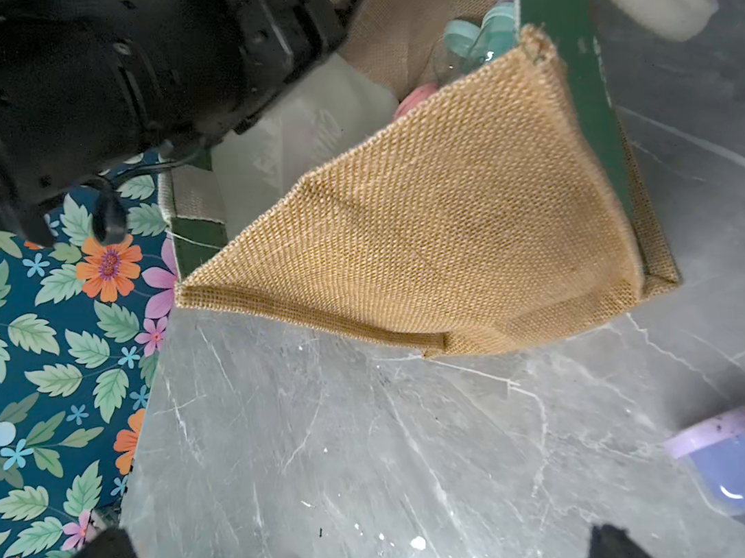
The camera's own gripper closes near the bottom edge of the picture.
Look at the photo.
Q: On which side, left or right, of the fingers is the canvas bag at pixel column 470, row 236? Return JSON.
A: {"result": "right"}
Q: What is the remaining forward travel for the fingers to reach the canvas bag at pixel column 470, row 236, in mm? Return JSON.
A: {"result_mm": 134}
